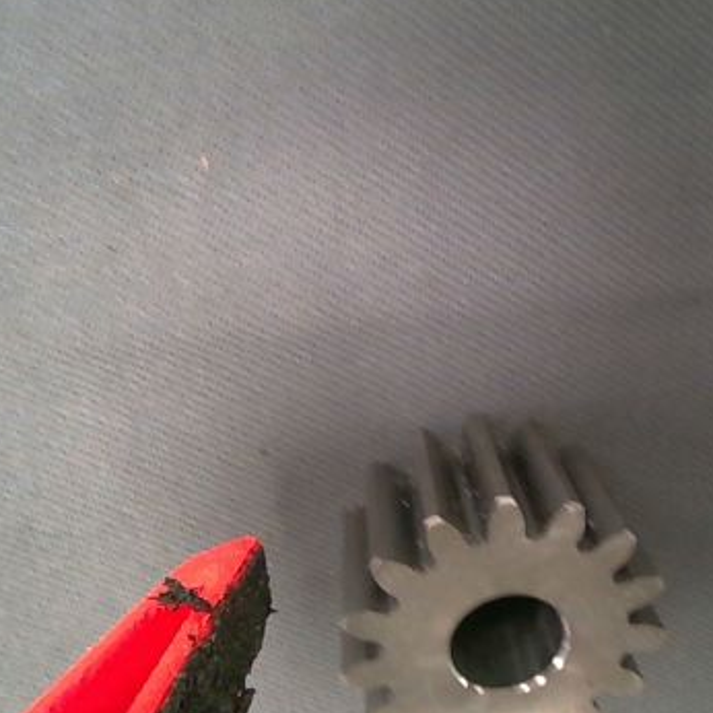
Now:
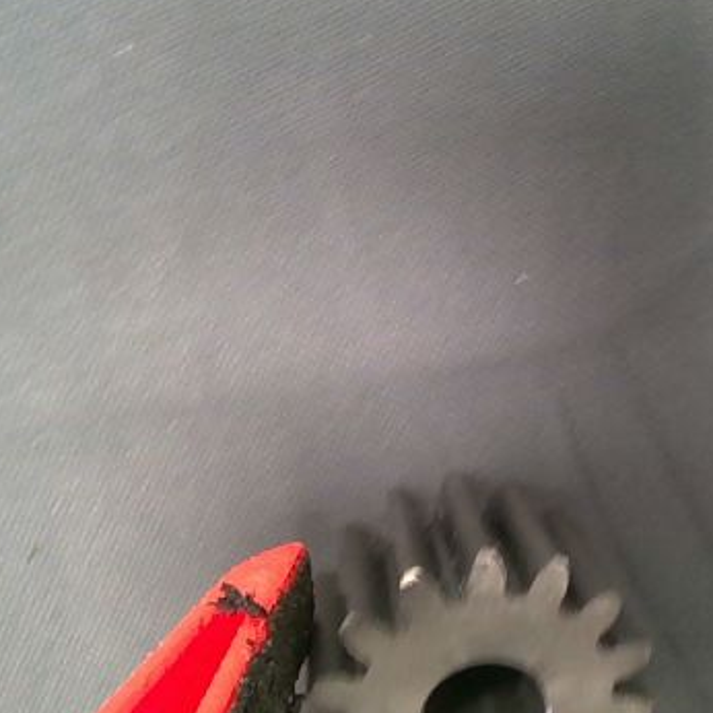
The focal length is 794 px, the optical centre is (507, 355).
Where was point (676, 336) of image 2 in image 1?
out of view
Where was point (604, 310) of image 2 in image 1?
out of view
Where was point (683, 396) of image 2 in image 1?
out of view
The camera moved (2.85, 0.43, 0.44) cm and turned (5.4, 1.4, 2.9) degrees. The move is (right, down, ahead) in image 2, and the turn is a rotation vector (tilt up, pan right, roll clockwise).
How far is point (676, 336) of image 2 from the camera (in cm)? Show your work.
In image 1: out of view, so can't triangulate
Depth ≈ 11.8 cm
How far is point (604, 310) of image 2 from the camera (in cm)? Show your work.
In image 1: out of view, so can't triangulate
Depth ≈ 11.4 cm
